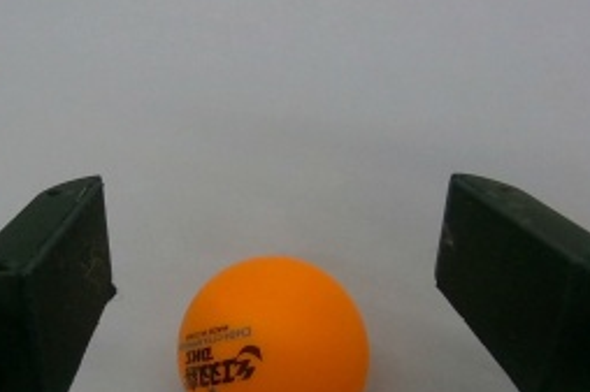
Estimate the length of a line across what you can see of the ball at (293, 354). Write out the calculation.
Actual span ≈ 3.7 cm
Endpoints: (177, 354), (368, 354)
Span in the image = 368 - 177 = 191 px
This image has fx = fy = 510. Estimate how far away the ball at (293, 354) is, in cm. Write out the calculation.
Depth = focal length * actual span / span in the image = 510 * 3.7 / 191 = 9.9 cm
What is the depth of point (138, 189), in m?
0.16
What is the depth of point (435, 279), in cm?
12.2
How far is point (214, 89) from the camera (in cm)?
18.6
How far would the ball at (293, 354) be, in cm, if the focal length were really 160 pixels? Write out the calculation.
Depth = focal length * actual span / span in the image = 160 * 3.7 / 191 = 3.1 cm
